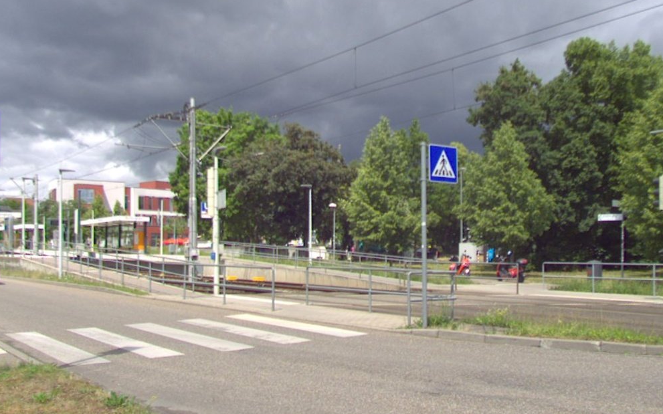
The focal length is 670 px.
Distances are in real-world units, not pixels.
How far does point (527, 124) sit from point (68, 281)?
24.6 m

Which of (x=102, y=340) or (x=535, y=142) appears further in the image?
(x=535, y=142)

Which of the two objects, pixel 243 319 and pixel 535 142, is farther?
pixel 535 142

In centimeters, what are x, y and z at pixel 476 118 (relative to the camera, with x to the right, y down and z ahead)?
(840, -498, 3918)

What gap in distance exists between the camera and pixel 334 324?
12.1m

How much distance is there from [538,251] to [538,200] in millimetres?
7148

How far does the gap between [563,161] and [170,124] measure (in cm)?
2072

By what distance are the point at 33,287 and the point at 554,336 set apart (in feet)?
71.6

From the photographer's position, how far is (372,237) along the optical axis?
1518 inches

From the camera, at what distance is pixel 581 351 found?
344 inches

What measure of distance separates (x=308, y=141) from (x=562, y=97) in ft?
56.7

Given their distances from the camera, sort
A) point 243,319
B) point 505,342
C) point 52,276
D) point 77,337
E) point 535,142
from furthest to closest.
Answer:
point 535,142 > point 52,276 > point 243,319 > point 77,337 > point 505,342

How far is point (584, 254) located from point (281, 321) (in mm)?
28579

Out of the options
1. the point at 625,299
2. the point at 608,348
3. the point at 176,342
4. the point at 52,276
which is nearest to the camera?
the point at 608,348

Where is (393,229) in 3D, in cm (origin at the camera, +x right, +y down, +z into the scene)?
(351, 126, 3837)

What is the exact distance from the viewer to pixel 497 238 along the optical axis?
31532 millimetres

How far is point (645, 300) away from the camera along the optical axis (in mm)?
18141

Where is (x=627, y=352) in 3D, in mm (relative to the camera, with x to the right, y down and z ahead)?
(3754, 1796, 8417)

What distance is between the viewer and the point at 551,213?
31.8 meters

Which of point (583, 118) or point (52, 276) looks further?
point (583, 118)

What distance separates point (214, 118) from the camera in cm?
5984

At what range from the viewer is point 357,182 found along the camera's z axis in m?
45.5

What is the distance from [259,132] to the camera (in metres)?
55.5
